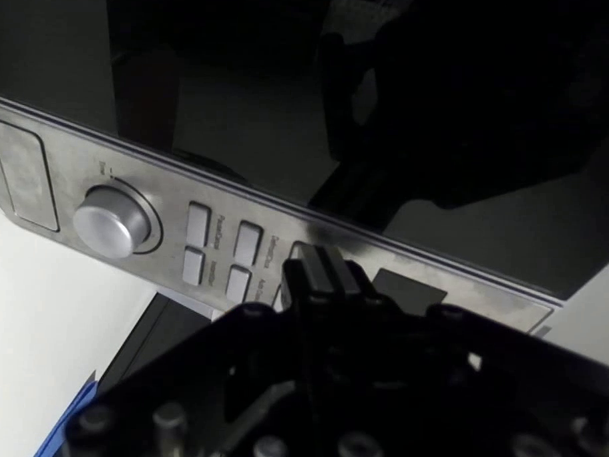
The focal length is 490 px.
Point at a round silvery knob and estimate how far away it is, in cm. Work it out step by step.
Location: (113, 222)
Edge pixels: (83, 201), (140, 244)
Apparent span = √((140 − 83)² + (244 − 201)²) = 71 px
True span ≈ 2.9 cm
Distance = focal length × true span / apparent span = 490 × 2.9 / 71 = 20.0 cm
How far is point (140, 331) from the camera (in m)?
0.634
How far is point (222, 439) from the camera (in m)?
0.105
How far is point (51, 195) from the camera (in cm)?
21.9
